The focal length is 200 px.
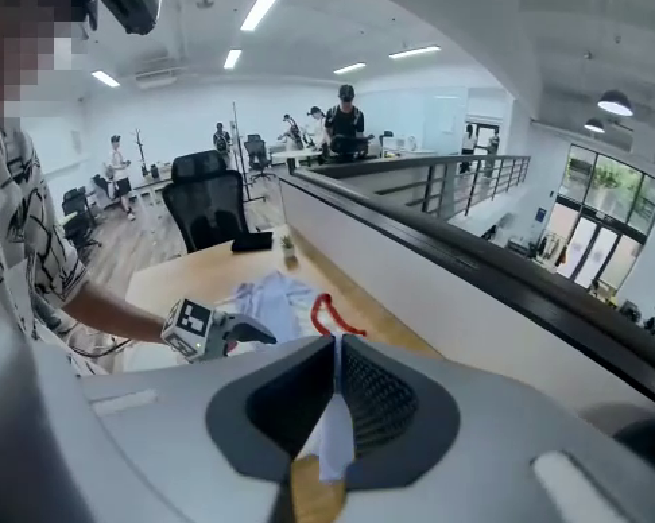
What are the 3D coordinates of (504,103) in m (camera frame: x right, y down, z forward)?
(3.497, -3.047, 2.445)

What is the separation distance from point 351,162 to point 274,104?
5086mm

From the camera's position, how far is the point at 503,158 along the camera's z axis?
2548mm

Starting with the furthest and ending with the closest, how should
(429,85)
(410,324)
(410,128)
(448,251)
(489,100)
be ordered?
(410,128)
(429,85)
(489,100)
(410,324)
(448,251)

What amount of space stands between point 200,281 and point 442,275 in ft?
2.601

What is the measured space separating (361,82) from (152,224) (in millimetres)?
6551

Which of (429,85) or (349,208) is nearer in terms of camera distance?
(349,208)

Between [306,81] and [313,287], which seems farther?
[306,81]

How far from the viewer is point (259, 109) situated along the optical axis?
14.256ft

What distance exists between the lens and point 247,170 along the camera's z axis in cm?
457.1

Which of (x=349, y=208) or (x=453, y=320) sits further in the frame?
(x=349, y=208)

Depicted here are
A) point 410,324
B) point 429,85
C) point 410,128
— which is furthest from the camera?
point 410,128

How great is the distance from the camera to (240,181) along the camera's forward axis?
1262mm

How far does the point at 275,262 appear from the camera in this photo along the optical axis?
80.2cm

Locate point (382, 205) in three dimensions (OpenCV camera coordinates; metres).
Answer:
(0.157, -0.160, 0.559)

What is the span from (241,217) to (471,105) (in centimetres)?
501.4

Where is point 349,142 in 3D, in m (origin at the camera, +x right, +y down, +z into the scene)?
(0.141, -0.788, 1.206)

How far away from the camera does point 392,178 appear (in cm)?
135.8

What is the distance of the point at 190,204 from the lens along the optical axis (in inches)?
45.34

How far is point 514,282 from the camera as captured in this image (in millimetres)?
287

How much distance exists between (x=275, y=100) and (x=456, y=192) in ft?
16.901

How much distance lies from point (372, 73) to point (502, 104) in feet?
11.996

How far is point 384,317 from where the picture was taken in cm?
57.0
